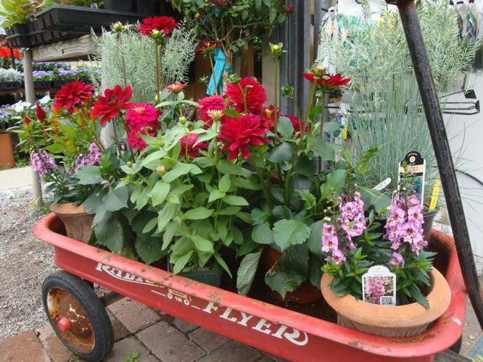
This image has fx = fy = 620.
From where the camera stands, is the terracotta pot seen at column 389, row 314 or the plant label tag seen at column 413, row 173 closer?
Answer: terracotta pot
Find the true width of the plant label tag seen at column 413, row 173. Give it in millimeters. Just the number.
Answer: 64
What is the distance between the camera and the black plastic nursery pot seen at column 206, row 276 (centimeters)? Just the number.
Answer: 163.2
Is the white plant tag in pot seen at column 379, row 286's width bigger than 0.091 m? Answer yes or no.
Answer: no
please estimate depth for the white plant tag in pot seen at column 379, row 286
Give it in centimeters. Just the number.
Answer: 131.3
